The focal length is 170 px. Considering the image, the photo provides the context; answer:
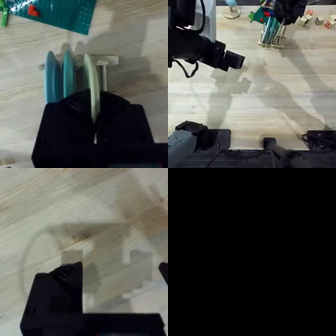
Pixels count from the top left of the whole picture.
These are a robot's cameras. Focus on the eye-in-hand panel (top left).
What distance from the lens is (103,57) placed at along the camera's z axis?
0.280 metres

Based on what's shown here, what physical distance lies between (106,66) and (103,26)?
70 mm

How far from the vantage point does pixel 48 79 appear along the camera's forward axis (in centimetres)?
21.9

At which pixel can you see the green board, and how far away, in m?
[65,11], 0.289 m

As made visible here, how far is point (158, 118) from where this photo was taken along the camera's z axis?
314 mm

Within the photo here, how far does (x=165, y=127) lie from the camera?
0.317 metres

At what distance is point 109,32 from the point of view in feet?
0.953

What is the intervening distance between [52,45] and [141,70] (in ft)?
0.544

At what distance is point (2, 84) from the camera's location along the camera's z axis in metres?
0.344

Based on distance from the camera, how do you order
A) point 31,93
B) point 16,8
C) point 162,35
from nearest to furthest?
point 162,35
point 16,8
point 31,93

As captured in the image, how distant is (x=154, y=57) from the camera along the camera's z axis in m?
0.289

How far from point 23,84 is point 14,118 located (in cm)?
7.7

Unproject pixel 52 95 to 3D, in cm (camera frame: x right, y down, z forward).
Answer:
(-4.0, 1.5, 21.8)

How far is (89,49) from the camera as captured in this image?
0.992 ft

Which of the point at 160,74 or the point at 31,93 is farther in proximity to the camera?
the point at 31,93

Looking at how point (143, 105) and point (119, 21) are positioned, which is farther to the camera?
point (143, 105)

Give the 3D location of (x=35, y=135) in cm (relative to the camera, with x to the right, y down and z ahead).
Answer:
(-10.0, 10.8, 36.2)

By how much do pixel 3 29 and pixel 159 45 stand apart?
0.911 feet

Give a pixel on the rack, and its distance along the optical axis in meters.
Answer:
(101, 63), 0.277 meters

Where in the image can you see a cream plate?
(90,81)
